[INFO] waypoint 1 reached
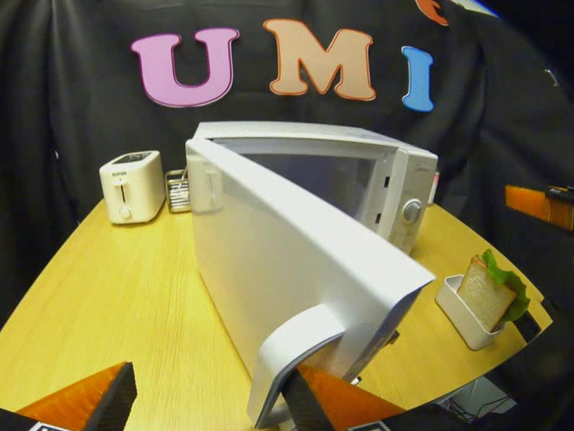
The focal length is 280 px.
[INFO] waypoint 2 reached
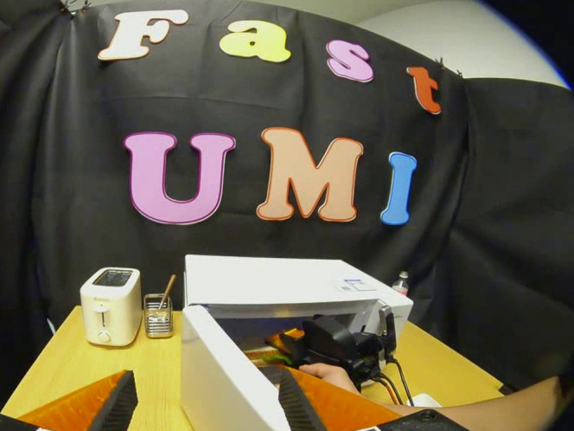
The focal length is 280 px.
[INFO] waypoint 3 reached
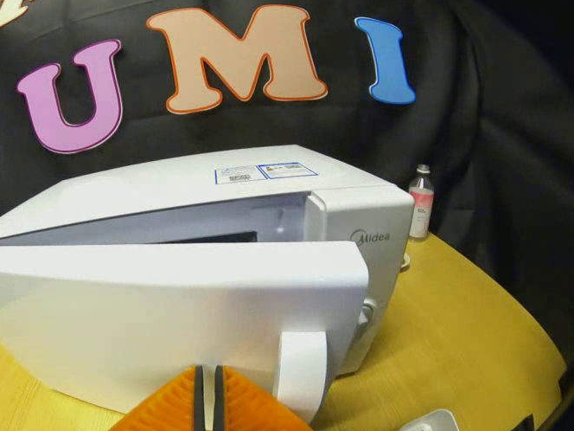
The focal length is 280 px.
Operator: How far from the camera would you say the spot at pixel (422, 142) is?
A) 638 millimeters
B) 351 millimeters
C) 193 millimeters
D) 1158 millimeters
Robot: A
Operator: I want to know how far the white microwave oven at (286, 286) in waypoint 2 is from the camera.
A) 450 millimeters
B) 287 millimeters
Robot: A
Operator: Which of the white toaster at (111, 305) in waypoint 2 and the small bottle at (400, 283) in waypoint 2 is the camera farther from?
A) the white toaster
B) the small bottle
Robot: B
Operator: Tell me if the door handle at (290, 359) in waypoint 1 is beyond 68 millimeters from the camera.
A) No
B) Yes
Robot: B
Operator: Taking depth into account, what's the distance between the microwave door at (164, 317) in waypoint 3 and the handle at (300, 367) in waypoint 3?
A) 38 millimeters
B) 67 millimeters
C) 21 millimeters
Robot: B
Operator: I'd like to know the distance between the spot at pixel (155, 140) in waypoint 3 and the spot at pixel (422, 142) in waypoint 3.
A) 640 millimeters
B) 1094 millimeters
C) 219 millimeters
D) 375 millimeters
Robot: A
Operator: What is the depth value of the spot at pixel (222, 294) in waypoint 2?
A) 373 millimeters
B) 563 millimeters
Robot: A
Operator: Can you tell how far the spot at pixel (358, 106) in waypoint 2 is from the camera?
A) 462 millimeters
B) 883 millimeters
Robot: B
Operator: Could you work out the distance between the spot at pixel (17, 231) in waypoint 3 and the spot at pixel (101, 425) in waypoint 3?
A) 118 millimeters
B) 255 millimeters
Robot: B
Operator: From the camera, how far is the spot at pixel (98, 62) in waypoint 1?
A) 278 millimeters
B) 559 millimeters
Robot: B
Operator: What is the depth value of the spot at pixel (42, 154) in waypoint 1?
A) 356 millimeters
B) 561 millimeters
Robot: B
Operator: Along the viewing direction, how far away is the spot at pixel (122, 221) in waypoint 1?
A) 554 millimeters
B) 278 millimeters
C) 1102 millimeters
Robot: A
